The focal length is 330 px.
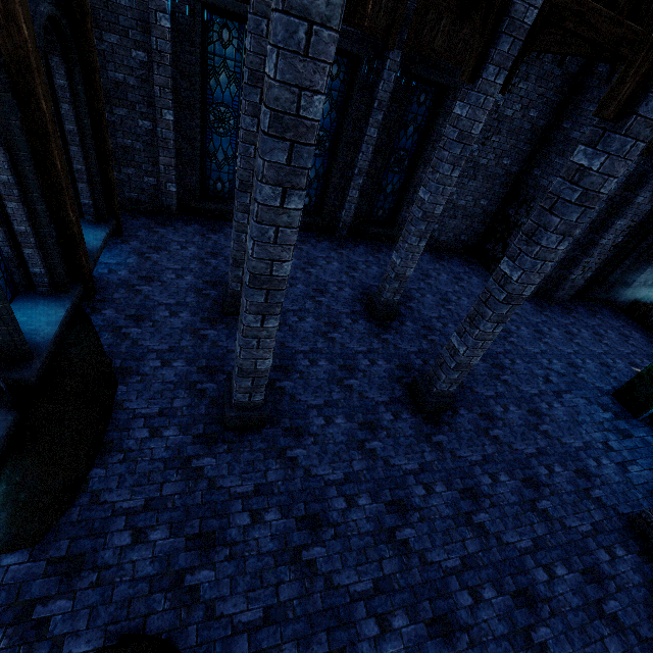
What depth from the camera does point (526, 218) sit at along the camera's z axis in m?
12.4

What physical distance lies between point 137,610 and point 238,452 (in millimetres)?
2151

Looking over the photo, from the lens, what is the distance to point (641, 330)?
528 inches

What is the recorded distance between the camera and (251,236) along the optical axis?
3527mm

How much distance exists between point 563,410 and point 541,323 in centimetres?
427

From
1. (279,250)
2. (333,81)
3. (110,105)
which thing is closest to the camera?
(279,250)

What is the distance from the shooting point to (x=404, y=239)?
7.92 meters

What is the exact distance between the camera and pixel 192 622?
3.77 metres

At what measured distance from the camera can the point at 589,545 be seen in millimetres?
5723

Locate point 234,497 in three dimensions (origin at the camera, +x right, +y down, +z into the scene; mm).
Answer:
(-1379, 2552, 4875)

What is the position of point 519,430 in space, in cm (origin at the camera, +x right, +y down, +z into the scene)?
(438, 235, 740)

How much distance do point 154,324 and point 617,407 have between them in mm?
12109

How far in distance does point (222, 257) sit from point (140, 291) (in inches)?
105

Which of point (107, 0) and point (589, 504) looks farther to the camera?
point (107, 0)

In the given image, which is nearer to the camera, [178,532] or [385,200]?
[178,532]

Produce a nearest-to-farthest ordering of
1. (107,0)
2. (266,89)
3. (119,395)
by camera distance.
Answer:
(266,89), (119,395), (107,0)

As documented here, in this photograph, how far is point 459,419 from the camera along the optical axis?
718 centimetres

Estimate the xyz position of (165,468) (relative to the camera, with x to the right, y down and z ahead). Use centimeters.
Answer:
(-243, 215, 493)

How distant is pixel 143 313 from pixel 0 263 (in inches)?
93.9

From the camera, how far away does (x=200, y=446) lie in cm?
532

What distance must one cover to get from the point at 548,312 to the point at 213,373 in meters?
12.3

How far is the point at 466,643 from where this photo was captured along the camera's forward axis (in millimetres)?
4262

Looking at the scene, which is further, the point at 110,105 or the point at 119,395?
the point at 110,105
